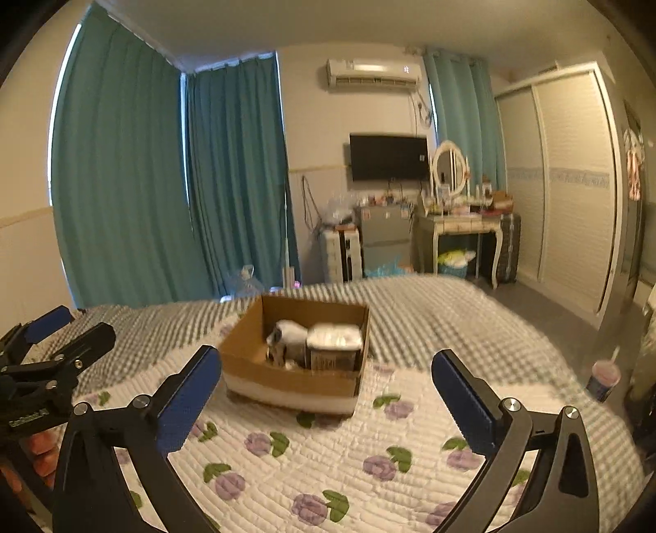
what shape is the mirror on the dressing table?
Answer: oval
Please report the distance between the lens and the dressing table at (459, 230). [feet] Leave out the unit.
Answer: 6.1
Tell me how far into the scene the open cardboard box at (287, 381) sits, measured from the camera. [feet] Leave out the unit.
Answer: 1.1
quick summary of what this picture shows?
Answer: A bedroom with an open cardboard box holding a few items on a bed, dark gripper jaws in the foreground, and teal curtains, a wall-mounted TV and a wardrobe behind.
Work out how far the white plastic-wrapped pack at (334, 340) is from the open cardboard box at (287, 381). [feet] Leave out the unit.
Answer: 0.3
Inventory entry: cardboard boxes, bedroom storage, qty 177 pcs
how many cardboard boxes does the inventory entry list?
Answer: The entry lists 177 pcs.
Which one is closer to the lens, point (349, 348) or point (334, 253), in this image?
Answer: point (349, 348)
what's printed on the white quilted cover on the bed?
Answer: purple flowers with green leaves
